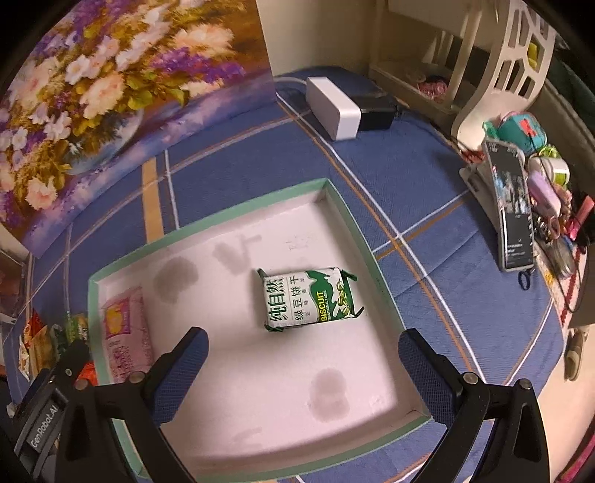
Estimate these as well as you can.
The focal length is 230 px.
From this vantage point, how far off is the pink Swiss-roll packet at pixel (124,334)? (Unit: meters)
0.153 m
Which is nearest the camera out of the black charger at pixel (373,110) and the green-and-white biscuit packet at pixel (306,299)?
The green-and-white biscuit packet
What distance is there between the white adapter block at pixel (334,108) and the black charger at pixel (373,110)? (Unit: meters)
0.056 m
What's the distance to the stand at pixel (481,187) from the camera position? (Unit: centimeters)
22.7 cm
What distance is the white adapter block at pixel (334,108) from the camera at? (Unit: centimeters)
22.5 cm
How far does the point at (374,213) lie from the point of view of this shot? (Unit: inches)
8.8 in
